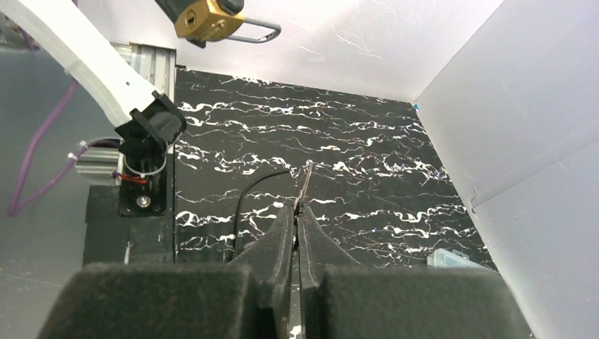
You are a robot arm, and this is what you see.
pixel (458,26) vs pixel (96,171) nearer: pixel (96,171)
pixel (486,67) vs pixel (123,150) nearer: pixel (123,150)
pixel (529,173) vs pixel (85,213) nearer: pixel (85,213)
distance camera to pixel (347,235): 0.610 meters
